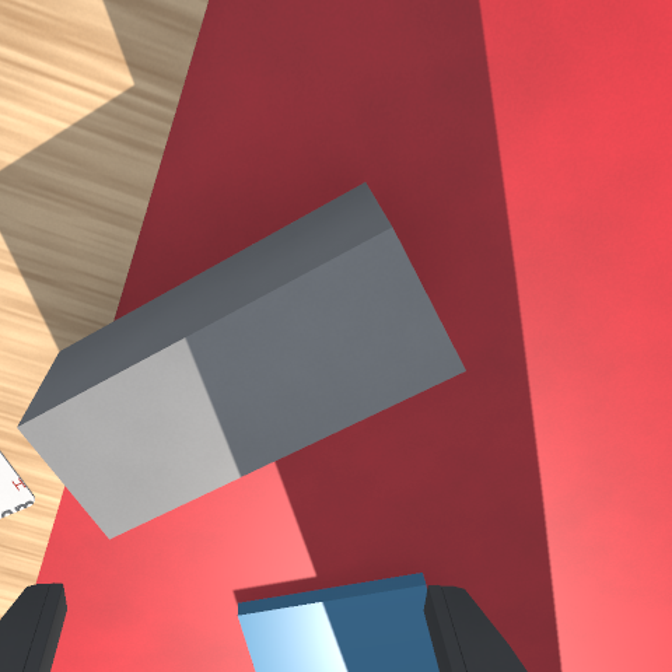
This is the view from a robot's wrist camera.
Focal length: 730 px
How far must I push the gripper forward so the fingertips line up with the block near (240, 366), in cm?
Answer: approx. 6.1 cm
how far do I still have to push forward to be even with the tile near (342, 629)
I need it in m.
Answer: approx. 0.092 m
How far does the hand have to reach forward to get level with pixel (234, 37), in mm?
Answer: approx. 112 mm
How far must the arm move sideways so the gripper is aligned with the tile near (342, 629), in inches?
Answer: 1.4 in right
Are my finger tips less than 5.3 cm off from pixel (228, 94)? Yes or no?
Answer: no
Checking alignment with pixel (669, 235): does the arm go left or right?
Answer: right
